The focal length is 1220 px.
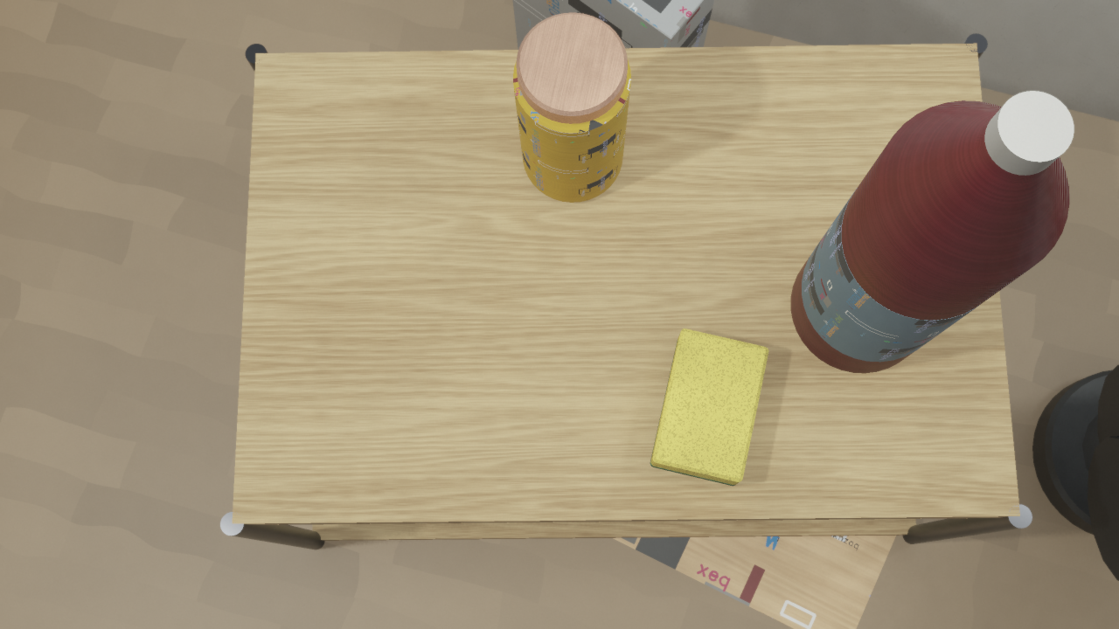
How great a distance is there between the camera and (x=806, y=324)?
0.75 metres

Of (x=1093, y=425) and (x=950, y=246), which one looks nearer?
(x=950, y=246)

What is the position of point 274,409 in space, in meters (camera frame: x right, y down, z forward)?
(-0.181, 0.060, 0.776)

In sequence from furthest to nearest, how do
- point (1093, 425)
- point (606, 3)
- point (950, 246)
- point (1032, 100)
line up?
1. point (1093, 425)
2. point (606, 3)
3. point (950, 246)
4. point (1032, 100)

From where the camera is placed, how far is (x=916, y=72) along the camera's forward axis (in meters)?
0.82

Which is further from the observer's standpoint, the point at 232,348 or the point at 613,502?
the point at 232,348

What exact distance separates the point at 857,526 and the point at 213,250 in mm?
594

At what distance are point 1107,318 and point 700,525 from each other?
1.291 ft

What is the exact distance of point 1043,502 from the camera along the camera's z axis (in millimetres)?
1005

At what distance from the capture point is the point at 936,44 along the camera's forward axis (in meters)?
0.83

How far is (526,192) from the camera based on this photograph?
0.81m

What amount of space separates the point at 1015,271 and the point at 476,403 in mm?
353

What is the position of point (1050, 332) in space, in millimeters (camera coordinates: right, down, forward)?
(418, 15, 1036)

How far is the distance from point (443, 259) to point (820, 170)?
10.07 inches

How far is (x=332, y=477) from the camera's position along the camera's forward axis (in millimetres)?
766

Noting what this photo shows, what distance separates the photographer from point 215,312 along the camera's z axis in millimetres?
1050

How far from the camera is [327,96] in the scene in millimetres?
824

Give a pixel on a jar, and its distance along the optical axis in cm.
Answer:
(572, 106), 66.0 cm
